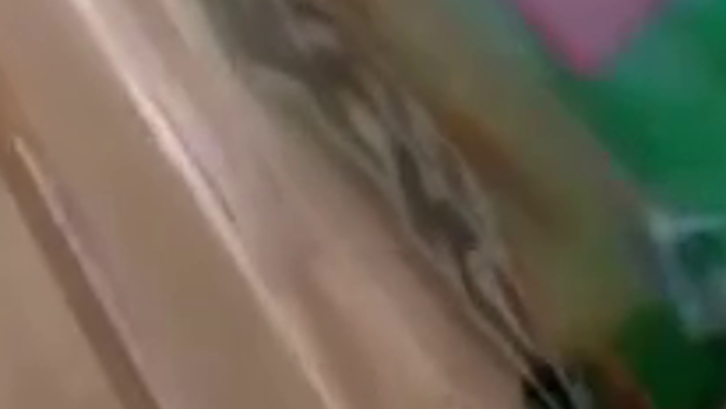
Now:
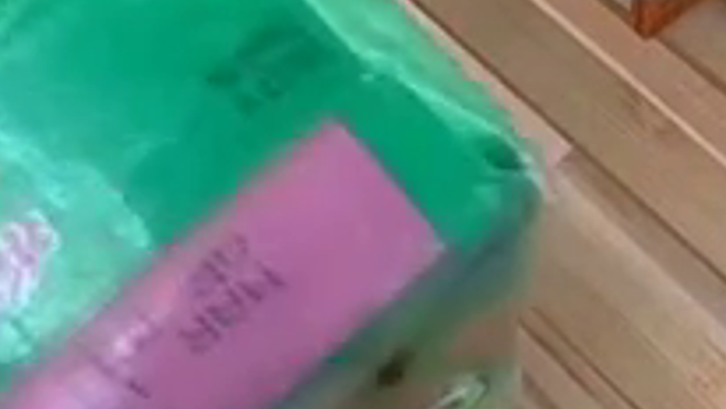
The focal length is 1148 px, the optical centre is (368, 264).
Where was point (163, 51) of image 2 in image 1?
moved
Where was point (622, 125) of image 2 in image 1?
out of view
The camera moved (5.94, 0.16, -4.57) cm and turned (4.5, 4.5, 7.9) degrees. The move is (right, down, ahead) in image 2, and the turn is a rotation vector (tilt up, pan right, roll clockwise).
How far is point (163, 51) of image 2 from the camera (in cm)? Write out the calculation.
Same point in image 1: it moved, so can't triangulate
Depth ≈ 11.1 cm
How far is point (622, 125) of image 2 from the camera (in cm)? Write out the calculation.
Same point in image 1: out of view, so can't triangulate
Depth ≈ 20.7 cm
